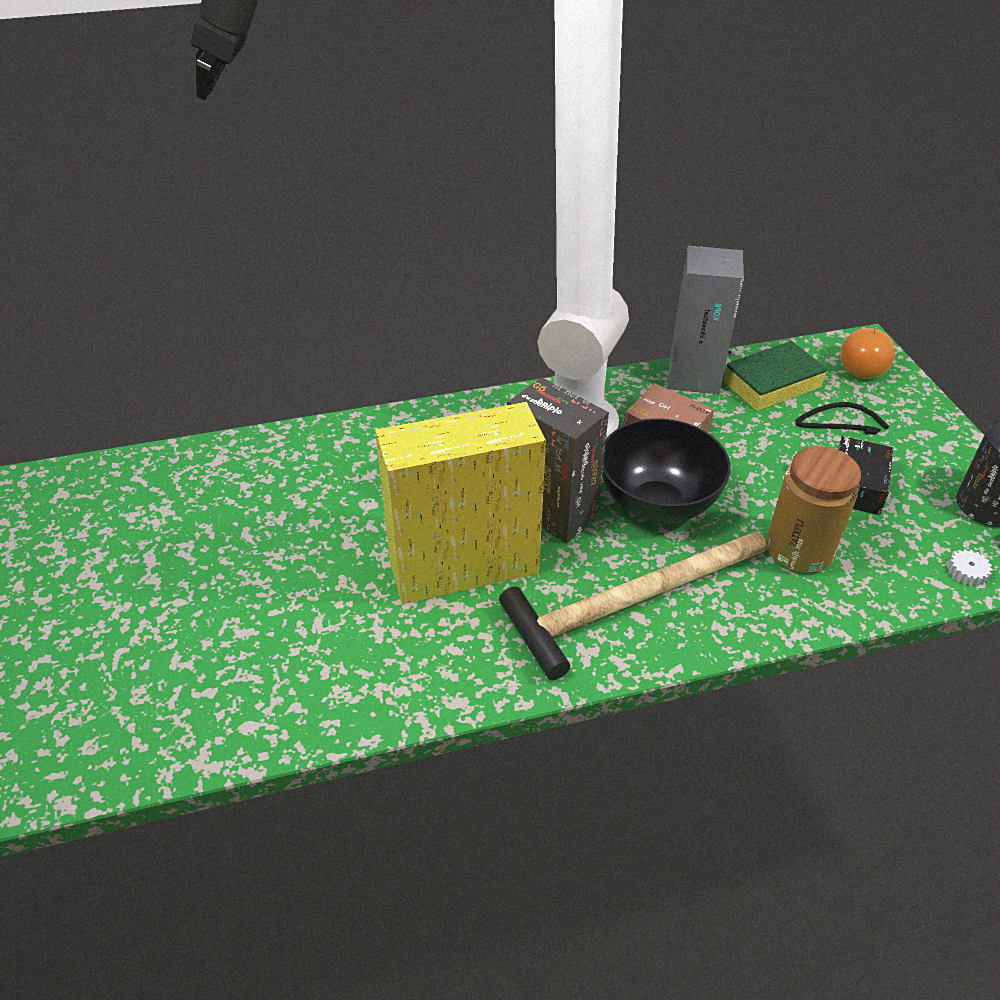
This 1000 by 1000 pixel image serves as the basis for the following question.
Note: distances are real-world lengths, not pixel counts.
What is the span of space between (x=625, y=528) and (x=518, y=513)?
0.603 feet

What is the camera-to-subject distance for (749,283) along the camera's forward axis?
2.99m

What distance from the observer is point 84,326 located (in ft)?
9.22

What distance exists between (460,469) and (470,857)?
99.0 centimetres

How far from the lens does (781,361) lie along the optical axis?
1313 mm

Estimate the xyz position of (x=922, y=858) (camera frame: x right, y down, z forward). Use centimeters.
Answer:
(73.8, 62.6, 168.3)

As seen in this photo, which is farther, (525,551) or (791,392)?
(791,392)

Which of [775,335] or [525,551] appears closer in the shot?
[525,551]

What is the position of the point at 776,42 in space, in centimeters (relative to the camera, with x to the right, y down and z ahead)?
(127.8, -211.5, 445.4)

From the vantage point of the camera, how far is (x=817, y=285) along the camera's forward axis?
9.803 ft

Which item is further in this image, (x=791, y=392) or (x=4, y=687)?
(x=791, y=392)

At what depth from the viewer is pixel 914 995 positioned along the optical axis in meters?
1.52

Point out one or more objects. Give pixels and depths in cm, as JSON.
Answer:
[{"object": "sponge", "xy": [774, 375], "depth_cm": 129.1}, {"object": "gear", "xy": [969, 568], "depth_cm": 107.3}]

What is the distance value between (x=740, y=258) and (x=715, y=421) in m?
0.21

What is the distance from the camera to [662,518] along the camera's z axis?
108.8 cm

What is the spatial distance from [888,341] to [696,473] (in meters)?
0.36

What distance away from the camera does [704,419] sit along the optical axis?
4.001 ft

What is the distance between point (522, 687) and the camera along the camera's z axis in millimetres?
974
